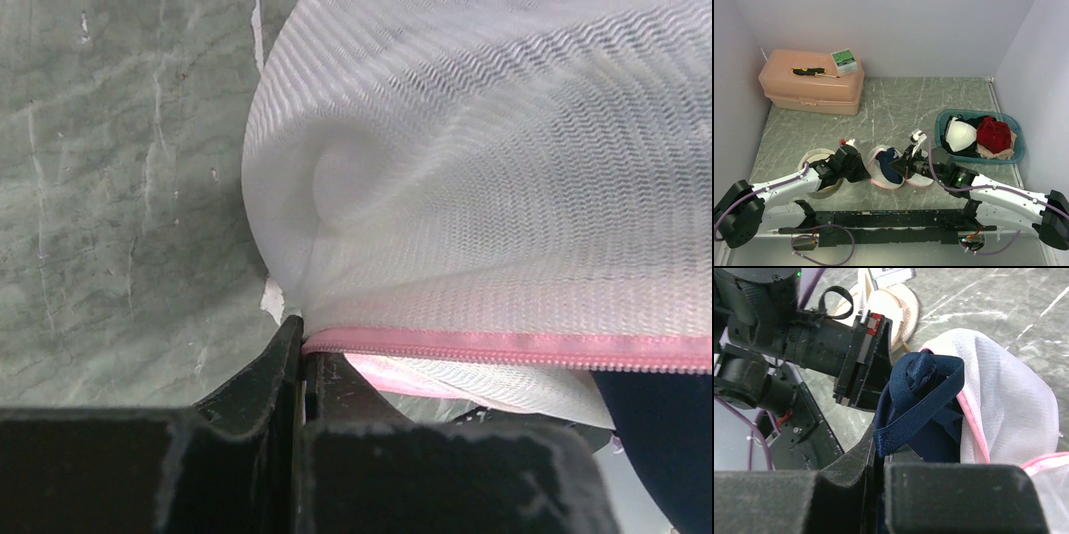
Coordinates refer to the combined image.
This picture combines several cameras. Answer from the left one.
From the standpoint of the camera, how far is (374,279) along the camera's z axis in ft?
0.376

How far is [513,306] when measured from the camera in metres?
0.092

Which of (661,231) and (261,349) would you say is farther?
(261,349)

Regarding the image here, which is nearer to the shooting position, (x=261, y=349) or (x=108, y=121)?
(x=108, y=121)

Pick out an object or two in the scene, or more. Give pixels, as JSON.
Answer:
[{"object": "pink zipper", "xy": [550, 349]}]

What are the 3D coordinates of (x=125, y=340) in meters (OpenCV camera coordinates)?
(-0.076, 0.024, 0.154)

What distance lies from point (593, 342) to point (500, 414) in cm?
25.0

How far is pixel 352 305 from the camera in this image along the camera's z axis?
0.377ft

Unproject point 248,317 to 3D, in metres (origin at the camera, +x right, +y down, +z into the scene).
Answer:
(-0.041, 0.019, 0.179)

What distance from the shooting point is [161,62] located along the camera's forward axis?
13.2 centimetres

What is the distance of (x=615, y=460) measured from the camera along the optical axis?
48.1cm

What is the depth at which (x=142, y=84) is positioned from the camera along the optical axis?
0.132 m

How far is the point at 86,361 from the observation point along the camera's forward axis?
149 millimetres

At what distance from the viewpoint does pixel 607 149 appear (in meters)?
0.084

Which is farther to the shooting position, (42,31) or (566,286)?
(42,31)

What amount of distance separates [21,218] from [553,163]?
0.132 meters

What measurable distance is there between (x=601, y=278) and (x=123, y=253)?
0.129 metres

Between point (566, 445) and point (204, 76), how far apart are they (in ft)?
0.462
